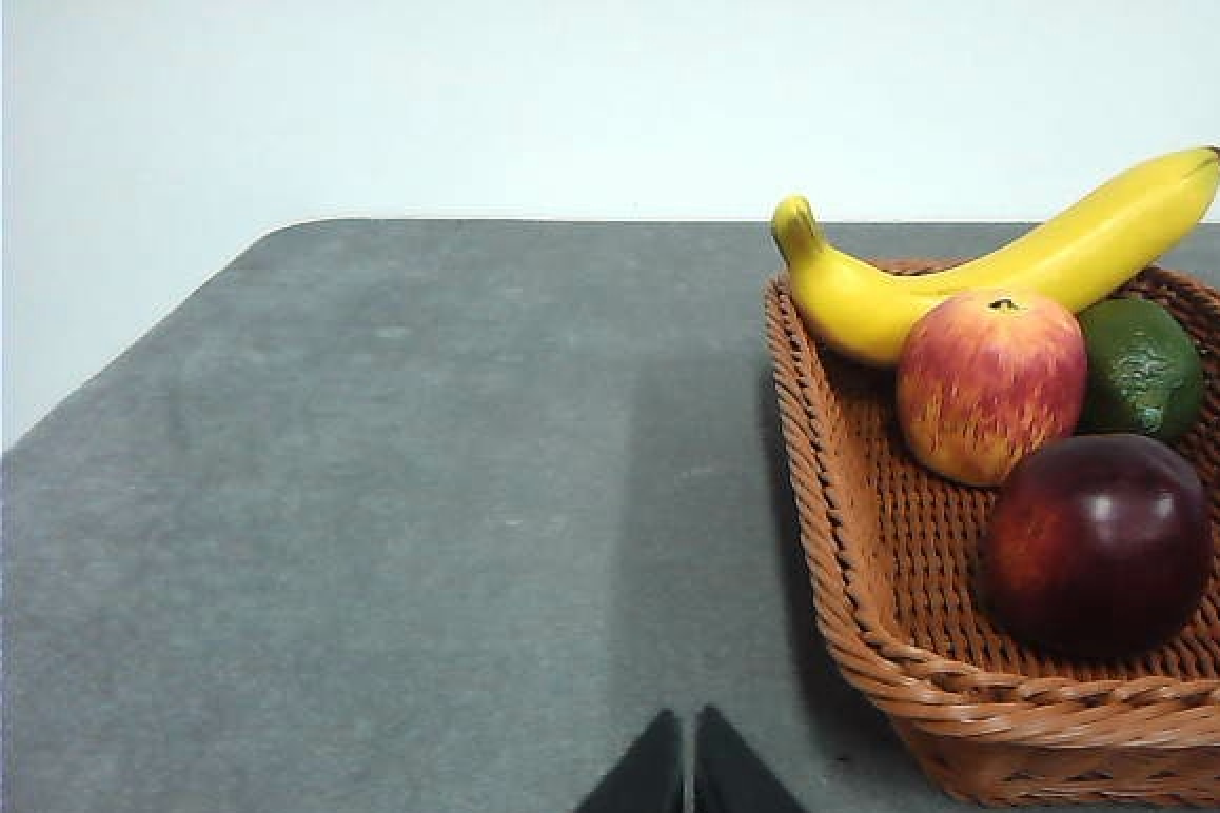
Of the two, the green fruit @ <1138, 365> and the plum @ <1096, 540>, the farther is the green fruit.
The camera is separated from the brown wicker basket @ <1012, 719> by 20.5 cm.
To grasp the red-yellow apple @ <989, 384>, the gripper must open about 6.8 cm.
